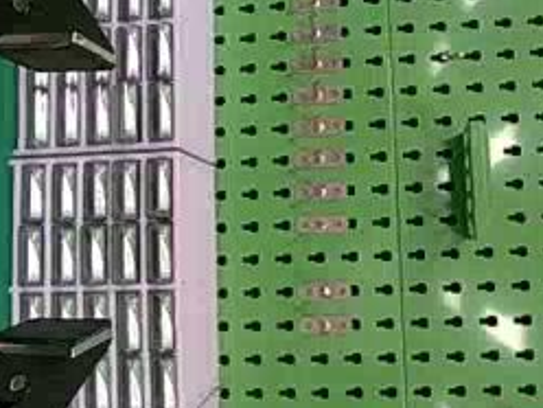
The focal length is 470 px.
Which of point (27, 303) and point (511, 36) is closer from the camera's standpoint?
point (27, 303)

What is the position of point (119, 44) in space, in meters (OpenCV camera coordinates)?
(-0.194, -0.205, 0.628)

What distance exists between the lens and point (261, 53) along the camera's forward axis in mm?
752

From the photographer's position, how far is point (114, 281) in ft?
1.980

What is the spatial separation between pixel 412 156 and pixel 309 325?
0.987 feet

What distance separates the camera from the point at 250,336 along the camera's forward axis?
0.727 metres

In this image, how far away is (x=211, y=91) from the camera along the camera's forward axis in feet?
2.443

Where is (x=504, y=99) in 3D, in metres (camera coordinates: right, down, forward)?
(0.352, -0.157, 0.677)

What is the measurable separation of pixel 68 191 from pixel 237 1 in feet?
1.301

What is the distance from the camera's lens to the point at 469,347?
26.22 inches

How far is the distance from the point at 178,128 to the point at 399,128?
326mm

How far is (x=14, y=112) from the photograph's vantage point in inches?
25.62

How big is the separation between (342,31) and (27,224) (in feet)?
1.736

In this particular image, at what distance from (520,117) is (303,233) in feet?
1.215

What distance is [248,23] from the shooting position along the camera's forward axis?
760 millimetres

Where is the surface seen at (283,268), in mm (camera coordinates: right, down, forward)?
(20, 98, 724)

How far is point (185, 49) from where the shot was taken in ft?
2.095

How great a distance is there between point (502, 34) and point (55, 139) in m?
0.653

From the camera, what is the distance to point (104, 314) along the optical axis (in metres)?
0.606

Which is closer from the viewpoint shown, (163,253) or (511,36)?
(163,253)

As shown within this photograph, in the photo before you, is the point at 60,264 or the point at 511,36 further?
the point at 511,36
